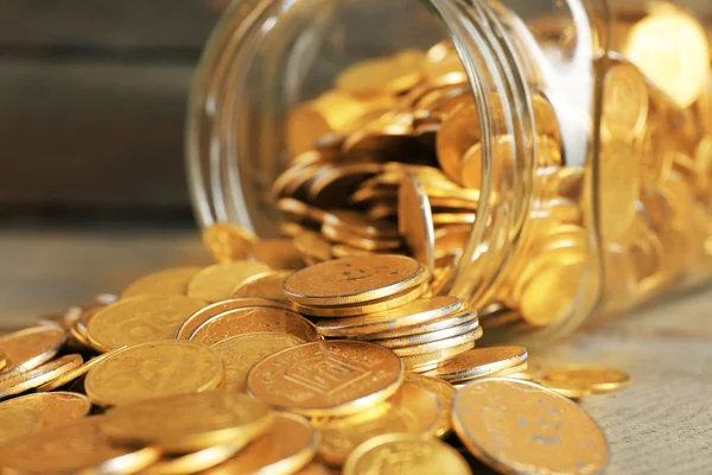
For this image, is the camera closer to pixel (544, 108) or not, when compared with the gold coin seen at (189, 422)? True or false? False.
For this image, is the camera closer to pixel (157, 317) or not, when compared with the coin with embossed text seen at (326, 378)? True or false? False.
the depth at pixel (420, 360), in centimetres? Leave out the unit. 19.3
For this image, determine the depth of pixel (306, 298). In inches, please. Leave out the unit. 7.7
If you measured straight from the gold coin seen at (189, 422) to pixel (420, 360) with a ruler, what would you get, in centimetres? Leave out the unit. 4.3
